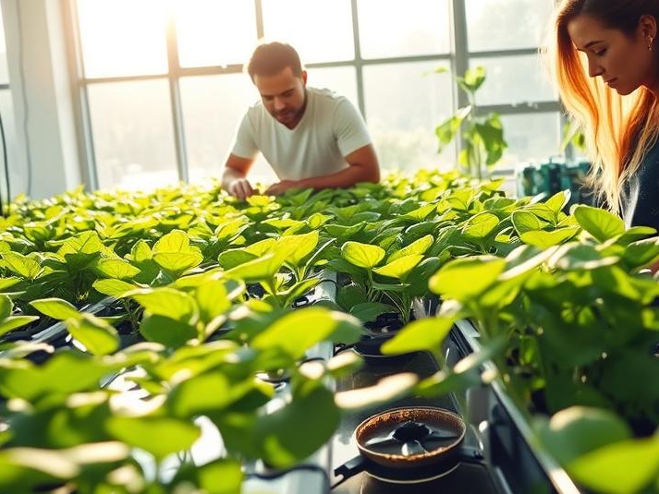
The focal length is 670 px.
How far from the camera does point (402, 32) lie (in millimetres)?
6344

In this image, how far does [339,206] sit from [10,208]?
1436 mm

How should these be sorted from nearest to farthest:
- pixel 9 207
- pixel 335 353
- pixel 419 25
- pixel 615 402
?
pixel 615 402 → pixel 335 353 → pixel 9 207 → pixel 419 25

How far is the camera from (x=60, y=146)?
638cm

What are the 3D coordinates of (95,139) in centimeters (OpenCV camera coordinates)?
(-230, -107, 683)

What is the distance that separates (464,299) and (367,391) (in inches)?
4.2

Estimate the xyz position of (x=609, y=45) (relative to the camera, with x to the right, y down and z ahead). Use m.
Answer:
(0.63, -0.45, 1.45)

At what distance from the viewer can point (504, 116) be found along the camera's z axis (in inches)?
252

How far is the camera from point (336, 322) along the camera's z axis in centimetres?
43

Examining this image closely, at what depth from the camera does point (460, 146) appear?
6506mm

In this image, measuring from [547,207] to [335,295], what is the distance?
354 mm

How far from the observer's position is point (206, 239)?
1.19m

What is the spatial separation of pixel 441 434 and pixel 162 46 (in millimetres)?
6421

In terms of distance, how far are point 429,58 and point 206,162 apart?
7.96ft

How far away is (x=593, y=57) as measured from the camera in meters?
1.50

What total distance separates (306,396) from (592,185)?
6.50 feet

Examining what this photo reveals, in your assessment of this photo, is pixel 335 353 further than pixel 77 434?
Yes

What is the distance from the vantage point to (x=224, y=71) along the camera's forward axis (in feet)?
21.2

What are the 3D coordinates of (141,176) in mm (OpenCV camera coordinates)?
(-1888, -715, 6958)

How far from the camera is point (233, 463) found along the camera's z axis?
390 mm

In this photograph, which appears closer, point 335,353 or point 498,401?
point 498,401

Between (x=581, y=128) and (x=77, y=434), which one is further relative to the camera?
(x=581, y=128)

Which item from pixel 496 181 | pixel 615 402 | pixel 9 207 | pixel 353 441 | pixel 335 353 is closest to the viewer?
pixel 615 402
